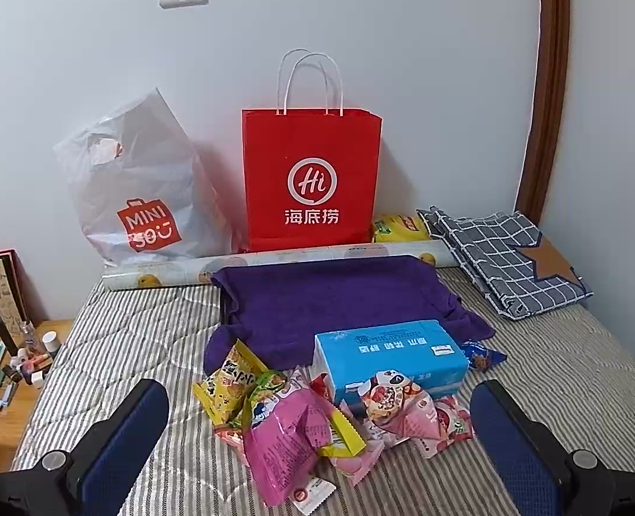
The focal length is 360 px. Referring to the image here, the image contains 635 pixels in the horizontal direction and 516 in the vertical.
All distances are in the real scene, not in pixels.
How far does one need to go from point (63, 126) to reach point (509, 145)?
984 mm

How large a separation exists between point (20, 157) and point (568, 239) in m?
1.239

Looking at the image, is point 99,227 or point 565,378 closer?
point 565,378

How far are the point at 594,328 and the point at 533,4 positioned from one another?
733mm

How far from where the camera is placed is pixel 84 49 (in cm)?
49.3

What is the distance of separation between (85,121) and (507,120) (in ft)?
2.993

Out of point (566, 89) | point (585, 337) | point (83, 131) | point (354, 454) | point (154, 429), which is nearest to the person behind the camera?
point (154, 429)

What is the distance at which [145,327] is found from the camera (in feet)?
1.578

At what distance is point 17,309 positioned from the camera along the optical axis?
25.33 inches

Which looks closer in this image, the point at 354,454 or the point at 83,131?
the point at 354,454

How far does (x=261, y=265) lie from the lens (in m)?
0.584

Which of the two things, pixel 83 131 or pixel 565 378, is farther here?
pixel 83 131

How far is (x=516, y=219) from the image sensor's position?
741mm

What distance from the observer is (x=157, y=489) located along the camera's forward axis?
0.260 meters

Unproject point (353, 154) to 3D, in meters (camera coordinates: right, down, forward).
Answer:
(0.061, -0.176, 0.597)

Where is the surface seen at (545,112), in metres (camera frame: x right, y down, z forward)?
(0.541, -0.355, 0.691)

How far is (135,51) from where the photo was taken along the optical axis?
0.525 metres

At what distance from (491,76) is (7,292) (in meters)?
1.213

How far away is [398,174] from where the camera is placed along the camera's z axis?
29.68 inches

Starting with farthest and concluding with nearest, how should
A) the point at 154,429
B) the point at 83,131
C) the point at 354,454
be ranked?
the point at 83,131 > the point at 354,454 > the point at 154,429

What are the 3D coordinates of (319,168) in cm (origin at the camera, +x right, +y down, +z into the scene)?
(0.4, -15.2, 60.4)

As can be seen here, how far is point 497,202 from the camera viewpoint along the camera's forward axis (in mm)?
833

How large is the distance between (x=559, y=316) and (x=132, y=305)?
727mm
